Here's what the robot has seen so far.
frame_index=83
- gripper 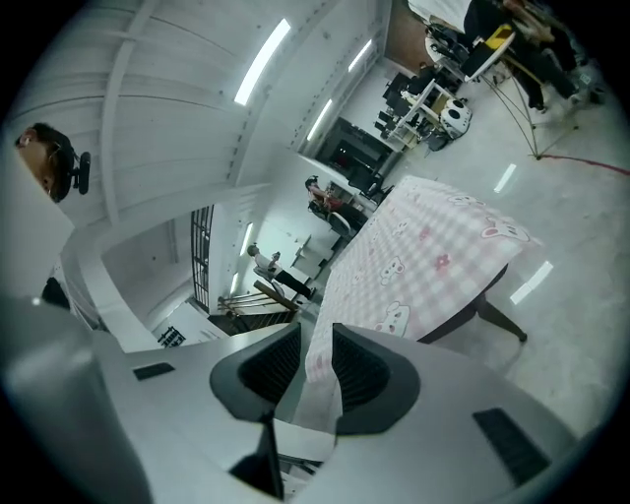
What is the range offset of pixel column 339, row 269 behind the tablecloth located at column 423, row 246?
1.8 feet.

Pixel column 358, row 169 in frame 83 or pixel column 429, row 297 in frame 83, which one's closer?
Pixel column 429, row 297 in frame 83.

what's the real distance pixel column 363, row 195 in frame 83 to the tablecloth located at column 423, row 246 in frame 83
10.5 feet.

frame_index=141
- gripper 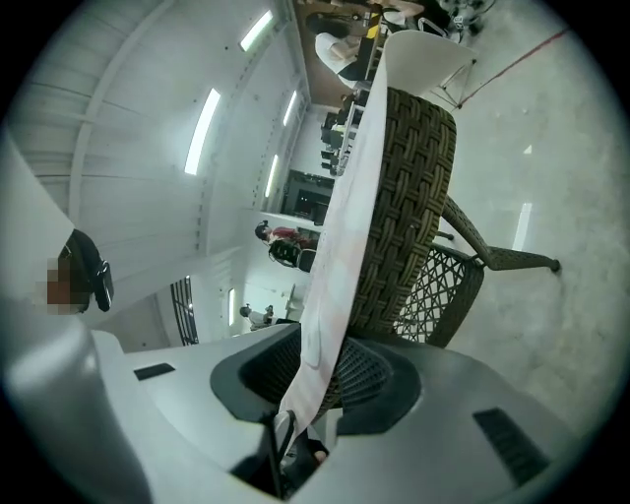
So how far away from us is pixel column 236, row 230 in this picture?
11.7 feet.

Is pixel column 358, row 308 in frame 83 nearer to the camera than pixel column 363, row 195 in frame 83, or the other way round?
Pixel column 358, row 308 in frame 83.

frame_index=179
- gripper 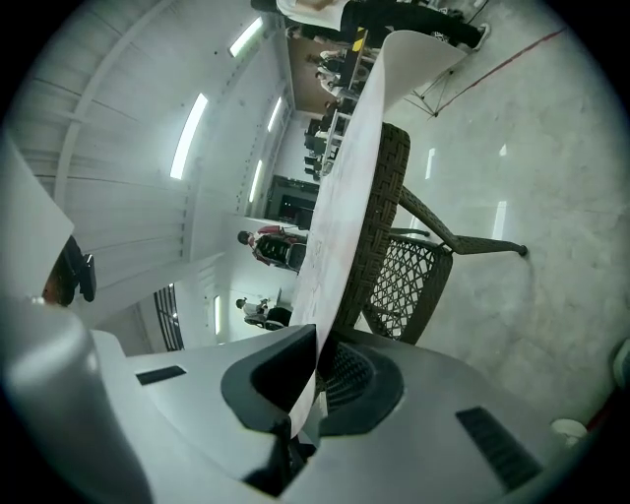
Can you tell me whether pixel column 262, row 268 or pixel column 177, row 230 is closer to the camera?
Pixel column 177, row 230.

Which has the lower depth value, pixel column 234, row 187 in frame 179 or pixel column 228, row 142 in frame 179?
Pixel column 228, row 142 in frame 179.

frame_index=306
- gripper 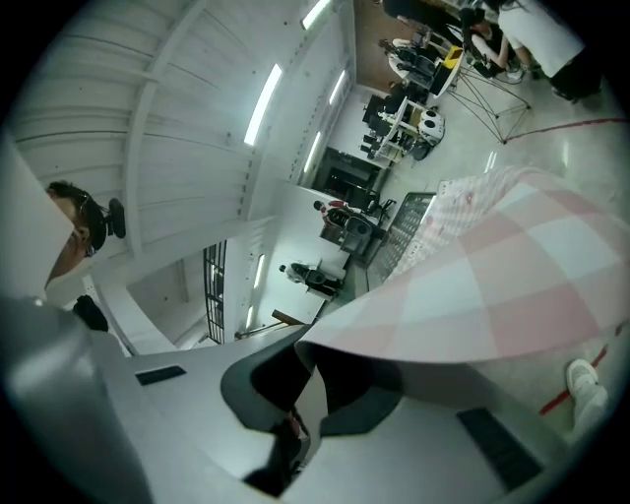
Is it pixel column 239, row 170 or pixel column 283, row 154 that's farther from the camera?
Pixel column 283, row 154.

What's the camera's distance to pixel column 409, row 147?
6.8 feet.

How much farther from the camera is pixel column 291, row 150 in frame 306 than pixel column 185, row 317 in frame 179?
2.7 feet.

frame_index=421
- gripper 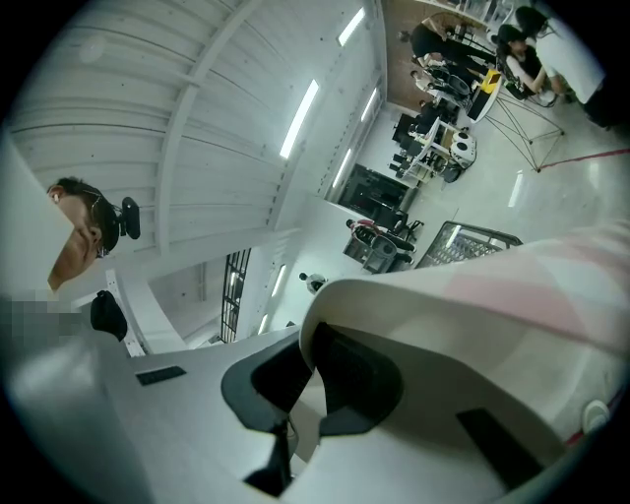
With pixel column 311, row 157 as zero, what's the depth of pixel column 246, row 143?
-4.6 feet.

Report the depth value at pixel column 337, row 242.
12.3 feet.

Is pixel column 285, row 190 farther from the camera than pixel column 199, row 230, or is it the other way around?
Pixel column 285, row 190.

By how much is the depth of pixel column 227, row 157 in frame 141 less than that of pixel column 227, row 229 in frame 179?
3.3 feet.

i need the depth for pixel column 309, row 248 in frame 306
12.9 feet.

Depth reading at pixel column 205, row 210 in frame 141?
7.3 feet.

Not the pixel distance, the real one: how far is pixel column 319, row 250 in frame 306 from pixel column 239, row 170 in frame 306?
8.5 feet.

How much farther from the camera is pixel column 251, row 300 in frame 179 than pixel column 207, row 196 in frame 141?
4.7 feet.

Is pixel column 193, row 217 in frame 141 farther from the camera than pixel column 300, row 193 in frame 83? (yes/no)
No.

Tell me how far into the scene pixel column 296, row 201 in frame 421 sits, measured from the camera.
11.3 feet.

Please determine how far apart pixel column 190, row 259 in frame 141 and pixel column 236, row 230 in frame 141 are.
5.3 feet.

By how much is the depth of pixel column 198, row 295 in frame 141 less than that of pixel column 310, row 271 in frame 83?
4.0 feet.

